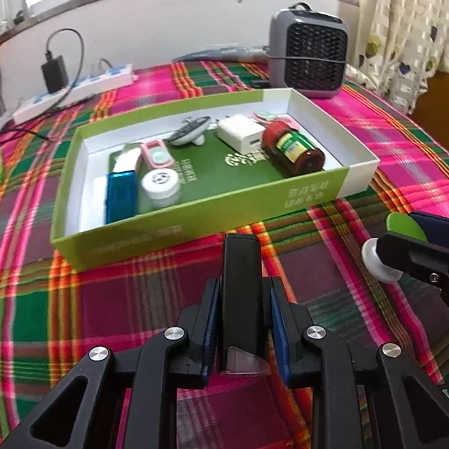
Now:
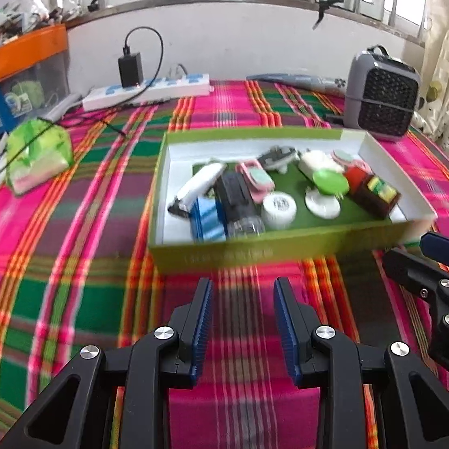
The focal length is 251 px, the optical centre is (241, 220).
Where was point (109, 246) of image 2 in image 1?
[33, 253]
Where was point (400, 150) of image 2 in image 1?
[336, 104]
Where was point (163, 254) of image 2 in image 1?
[67, 248]
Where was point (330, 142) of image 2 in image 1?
[252, 105]
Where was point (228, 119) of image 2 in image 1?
[148, 103]
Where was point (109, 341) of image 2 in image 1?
[40, 349]
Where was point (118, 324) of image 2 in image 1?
[46, 331]
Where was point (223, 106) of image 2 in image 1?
[145, 91]
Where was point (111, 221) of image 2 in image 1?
[35, 227]
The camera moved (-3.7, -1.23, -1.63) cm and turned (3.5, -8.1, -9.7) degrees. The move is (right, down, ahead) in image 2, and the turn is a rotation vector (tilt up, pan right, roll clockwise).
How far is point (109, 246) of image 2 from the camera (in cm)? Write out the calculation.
In image 1: (33, 253)
Lens distortion: too large to triangulate
Depth ~ 18.4 cm
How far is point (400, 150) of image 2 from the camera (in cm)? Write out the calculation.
In image 1: (336, 104)
Lens distortion: too large to triangulate
Depth ~ 32.3 cm
